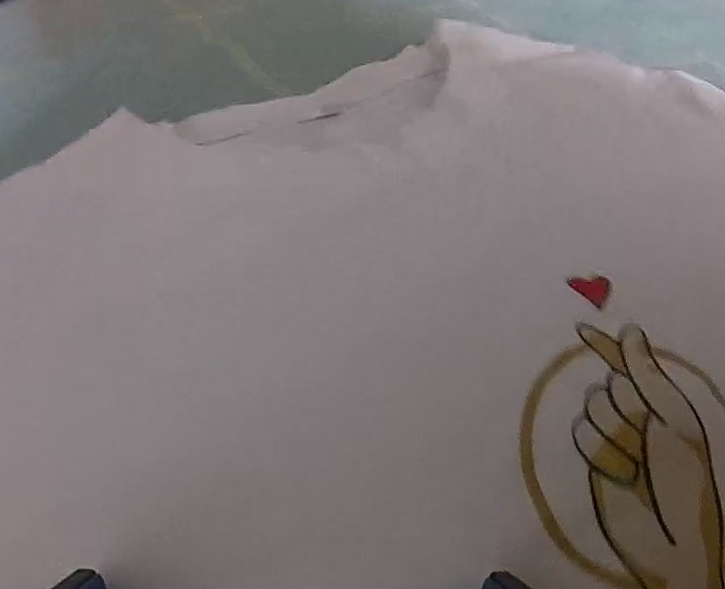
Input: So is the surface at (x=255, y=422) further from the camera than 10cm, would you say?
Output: Yes.
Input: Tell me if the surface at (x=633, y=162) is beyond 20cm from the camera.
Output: Yes.
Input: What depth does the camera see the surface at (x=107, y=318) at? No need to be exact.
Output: 20cm.
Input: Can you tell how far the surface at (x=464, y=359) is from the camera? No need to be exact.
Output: 19cm.
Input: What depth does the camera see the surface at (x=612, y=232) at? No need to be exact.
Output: 24cm.
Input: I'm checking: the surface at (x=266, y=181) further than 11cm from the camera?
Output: Yes.
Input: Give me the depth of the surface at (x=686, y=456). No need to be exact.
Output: 18cm.
